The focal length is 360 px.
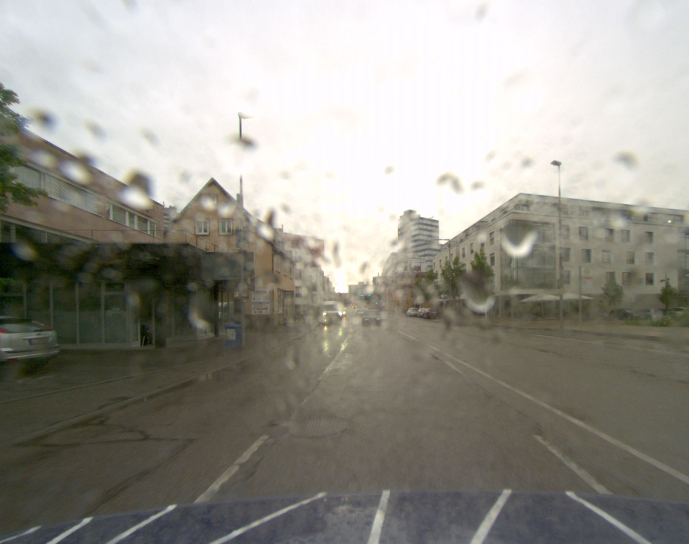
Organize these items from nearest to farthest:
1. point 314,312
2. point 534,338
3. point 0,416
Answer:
point 0,416, point 534,338, point 314,312

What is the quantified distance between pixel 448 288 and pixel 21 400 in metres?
52.5

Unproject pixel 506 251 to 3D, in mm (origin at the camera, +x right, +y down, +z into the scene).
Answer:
(21355, -2710, 44847)

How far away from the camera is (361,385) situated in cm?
780

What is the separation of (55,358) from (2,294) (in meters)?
8.16

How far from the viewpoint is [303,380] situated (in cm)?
888

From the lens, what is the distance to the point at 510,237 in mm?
46593

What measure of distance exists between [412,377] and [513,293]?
39147 millimetres

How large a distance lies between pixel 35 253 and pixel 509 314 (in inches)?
1848

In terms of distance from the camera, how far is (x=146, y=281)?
1601 cm

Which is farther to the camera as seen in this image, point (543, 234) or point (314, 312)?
point (314, 312)

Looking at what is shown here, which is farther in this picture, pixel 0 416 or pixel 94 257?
pixel 94 257

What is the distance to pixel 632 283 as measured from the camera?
152 feet

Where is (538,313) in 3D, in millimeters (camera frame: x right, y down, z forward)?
(22066, 4622, 37652)

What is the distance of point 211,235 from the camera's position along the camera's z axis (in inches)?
1282

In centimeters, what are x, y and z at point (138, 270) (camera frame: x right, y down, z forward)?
(-808, 5, 1559)

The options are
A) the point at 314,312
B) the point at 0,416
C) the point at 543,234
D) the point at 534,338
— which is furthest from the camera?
the point at 314,312

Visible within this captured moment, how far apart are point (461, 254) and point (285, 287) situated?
37.9m

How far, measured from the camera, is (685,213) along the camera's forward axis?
51.1 meters

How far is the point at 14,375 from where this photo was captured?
10.6 metres

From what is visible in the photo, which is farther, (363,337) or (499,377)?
(363,337)

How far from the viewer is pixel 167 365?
12025 mm

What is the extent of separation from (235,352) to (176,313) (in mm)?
6279
